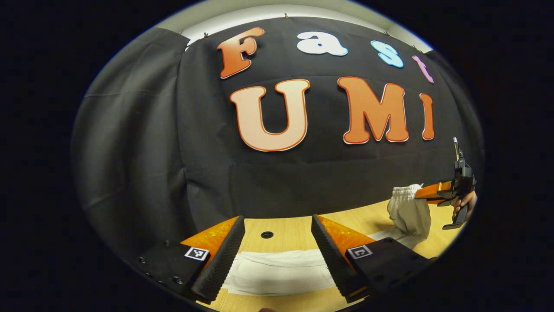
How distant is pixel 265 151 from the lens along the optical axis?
0.577 meters

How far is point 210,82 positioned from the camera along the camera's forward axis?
0.548 meters

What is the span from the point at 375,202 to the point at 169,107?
1192 mm

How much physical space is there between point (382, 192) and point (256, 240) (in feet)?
2.222

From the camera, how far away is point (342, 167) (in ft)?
1.761

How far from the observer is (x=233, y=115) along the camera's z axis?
0.587 meters

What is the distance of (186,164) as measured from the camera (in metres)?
0.542

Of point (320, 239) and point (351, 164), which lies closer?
point (320, 239)

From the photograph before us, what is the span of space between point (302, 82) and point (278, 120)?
20.8 cm

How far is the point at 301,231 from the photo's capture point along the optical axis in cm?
53.2

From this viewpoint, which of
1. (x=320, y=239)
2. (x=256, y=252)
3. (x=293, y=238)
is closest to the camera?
(x=320, y=239)

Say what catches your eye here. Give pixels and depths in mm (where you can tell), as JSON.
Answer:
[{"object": "lifted waist", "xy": [407, 207]}, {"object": "wooden table", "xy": [294, 232], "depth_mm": 533}]

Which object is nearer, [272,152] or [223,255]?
[223,255]

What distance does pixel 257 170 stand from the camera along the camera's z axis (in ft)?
1.988

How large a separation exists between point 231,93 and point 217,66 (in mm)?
251

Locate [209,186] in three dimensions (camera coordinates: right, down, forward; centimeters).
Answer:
(-31.0, 14.3, 57.2)

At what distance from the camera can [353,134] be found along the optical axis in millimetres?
490

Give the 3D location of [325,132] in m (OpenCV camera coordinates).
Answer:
(0.192, -0.115, 0.511)
